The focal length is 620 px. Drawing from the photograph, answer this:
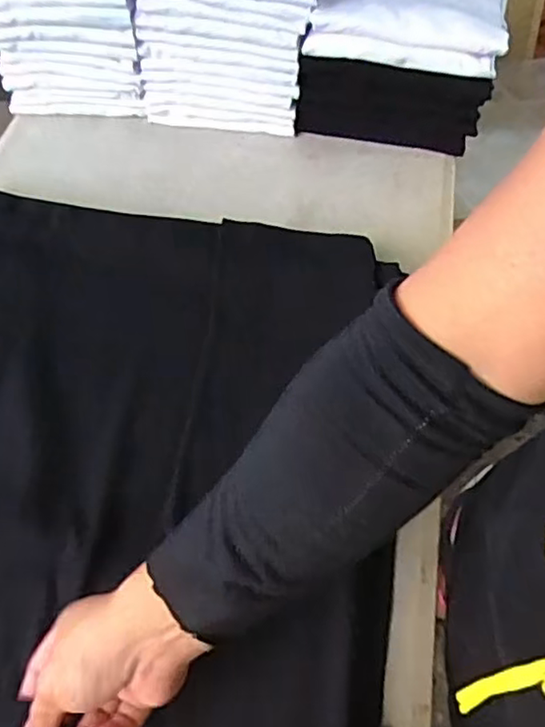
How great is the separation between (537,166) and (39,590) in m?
0.449

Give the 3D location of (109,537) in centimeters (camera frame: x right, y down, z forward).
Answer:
(-12.8, 13.6, 49.1)

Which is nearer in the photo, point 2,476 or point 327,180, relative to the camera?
point 2,476

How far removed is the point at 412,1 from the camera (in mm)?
679

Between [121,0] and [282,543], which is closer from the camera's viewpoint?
[282,543]

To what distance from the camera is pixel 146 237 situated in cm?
63.8

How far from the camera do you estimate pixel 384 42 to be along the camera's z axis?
0.681m

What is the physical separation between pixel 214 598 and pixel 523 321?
211 millimetres

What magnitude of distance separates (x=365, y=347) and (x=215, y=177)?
563mm

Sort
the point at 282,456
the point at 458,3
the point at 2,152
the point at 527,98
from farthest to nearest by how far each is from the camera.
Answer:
the point at 527,98 > the point at 2,152 > the point at 458,3 > the point at 282,456

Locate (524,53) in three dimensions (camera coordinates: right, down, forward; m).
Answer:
(0.564, -0.694, 1.347)

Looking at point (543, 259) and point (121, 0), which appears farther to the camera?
point (121, 0)

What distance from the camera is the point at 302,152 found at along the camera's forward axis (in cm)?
80.2

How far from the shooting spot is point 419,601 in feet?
1.738

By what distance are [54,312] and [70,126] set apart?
0.369 metres

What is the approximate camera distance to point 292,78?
0.742 metres

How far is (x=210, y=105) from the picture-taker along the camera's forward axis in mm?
795

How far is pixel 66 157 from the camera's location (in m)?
0.800

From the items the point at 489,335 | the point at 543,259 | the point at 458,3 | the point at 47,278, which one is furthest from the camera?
the point at 458,3

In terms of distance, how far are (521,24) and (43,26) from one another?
1079 mm

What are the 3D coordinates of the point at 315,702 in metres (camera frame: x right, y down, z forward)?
(0.030, 0.237, 0.454)

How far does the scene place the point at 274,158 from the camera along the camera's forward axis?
796 millimetres

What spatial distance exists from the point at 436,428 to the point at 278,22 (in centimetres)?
58.4
